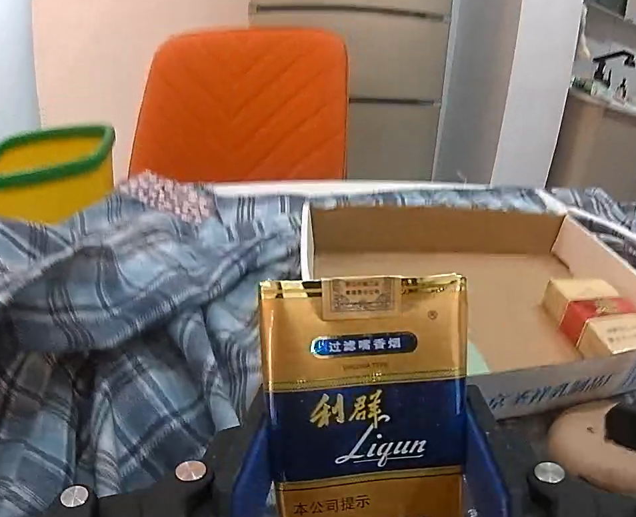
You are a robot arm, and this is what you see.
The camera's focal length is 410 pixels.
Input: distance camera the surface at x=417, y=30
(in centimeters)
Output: 92.0
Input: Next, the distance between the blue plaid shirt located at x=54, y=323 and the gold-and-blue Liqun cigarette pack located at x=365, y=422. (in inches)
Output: 5.6
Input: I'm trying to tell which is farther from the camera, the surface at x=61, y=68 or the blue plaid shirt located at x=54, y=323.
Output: surface at x=61, y=68
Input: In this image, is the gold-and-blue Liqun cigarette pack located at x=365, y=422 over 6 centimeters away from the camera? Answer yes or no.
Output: yes
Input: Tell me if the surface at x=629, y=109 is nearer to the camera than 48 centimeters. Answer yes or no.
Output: no
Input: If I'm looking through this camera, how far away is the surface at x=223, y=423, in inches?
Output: 6.8
